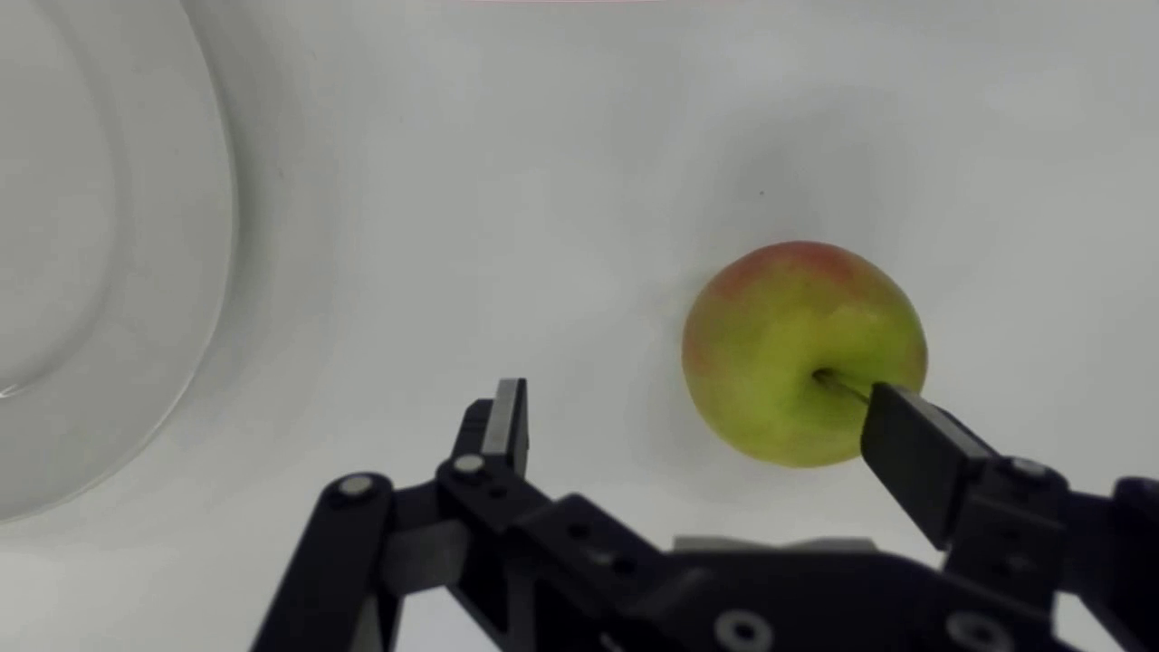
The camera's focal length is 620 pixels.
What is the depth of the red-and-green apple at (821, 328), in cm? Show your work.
True span ≈ 6.5 cm
Opposite edges: (719, 435), (879, 269)
Span in the image = sqrt((879 - 719)^2 + (435 - 269)^2) = 231 px
Depth = focal length * true span / span in the image = 620 * 6.5 / 231 = 17.4 cm
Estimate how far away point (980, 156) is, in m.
0.218
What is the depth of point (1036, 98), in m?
0.212
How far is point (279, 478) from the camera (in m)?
0.246
